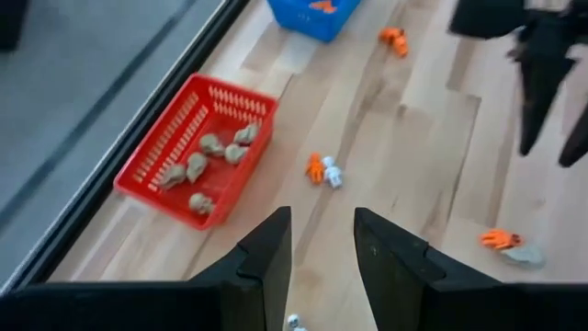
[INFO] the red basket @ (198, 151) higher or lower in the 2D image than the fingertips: Higher.
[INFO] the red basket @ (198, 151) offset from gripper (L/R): Left by 12.9 cm.
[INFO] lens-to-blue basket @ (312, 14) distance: 37.6 cm.
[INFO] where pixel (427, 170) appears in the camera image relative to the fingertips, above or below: Above.
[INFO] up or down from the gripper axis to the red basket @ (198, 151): Down.
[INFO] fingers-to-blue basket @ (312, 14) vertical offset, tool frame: Up by 11.1 cm.
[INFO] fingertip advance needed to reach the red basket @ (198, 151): 24.6 cm.
